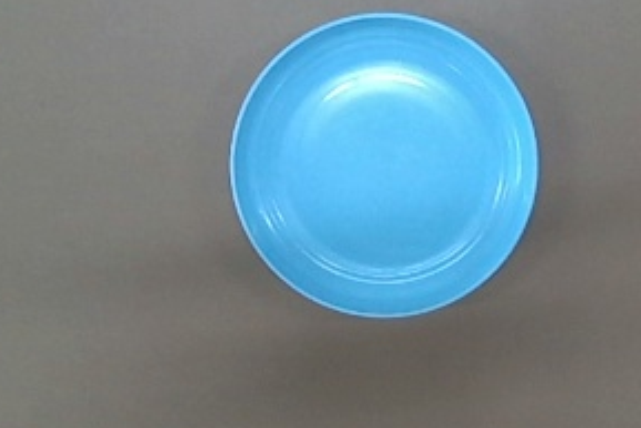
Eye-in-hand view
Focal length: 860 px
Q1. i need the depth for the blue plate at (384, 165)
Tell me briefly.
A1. Roughly 0.569m.

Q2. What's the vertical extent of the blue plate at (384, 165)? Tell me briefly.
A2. It stands 0.021m high.

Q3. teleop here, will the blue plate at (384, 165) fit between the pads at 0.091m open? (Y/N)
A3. N

